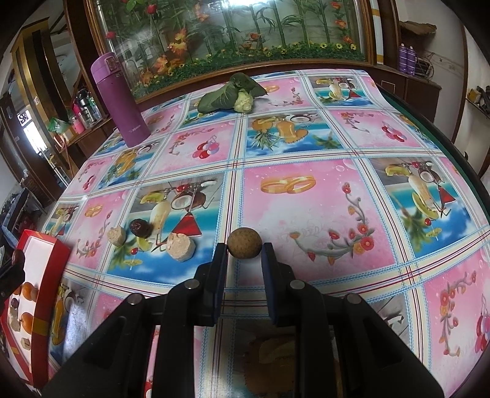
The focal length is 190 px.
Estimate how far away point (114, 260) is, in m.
0.161
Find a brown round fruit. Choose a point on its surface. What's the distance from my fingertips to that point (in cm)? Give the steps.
Where the fingertips would meet: pixel (244, 253), depth ≈ 12.9 cm
Brown round fruit: pixel (244, 242), depth ≈ 11.7 cm
Forward = object depth − fingertip depth = 11.7 − 12.9 = -1.2 cm
Right of the fingertips ≈ 0.0 cm
Down from the fingertips ≈ -1.1 cm
Distance = √(forward² + right² + down²) = √((-1.2)² + 0.0² + (-1.1)²) = 1.6 cm
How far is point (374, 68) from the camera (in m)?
0.751
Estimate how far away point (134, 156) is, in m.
0.323
